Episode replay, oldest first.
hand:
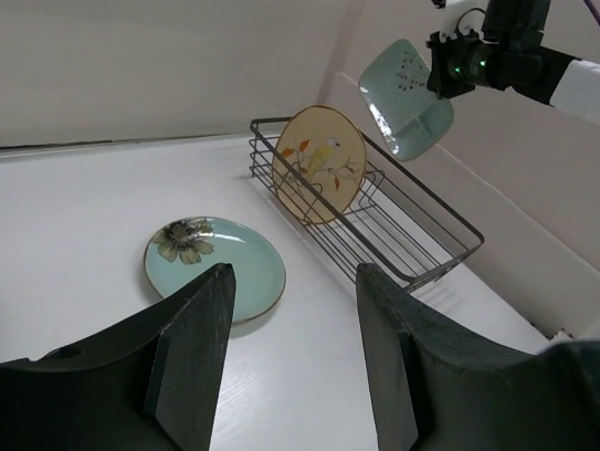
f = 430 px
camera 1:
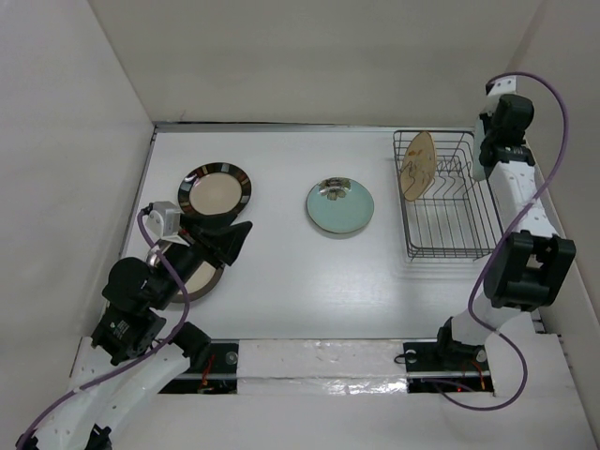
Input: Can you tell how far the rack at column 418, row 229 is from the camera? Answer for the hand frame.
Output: 90.1 cm.
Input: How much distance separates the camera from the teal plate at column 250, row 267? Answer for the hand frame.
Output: 63.9 cm.
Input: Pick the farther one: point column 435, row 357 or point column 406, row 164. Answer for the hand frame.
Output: Point column 406, row 164.
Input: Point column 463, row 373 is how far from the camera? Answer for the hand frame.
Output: 4.7 cm.
